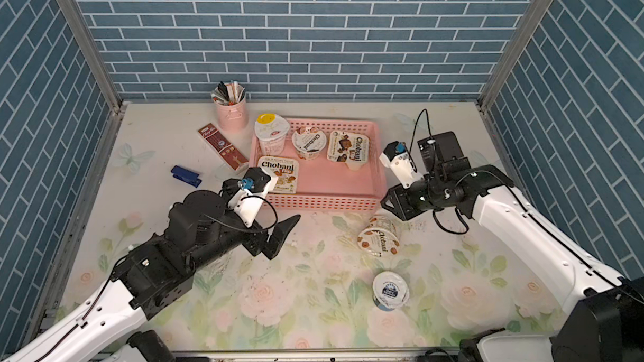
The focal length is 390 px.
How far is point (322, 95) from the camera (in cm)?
126.7
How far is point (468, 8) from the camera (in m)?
1.02
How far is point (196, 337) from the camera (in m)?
0.80
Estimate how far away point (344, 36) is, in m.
1.08
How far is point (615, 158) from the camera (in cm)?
78.5
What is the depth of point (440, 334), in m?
0.81
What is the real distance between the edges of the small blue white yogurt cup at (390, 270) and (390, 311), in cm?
8.0
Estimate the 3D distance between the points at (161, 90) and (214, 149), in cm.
30.3
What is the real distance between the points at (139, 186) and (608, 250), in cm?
108.9
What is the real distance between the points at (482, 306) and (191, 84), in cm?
97.5
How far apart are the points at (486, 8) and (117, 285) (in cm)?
104.5
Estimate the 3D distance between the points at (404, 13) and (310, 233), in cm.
62.5
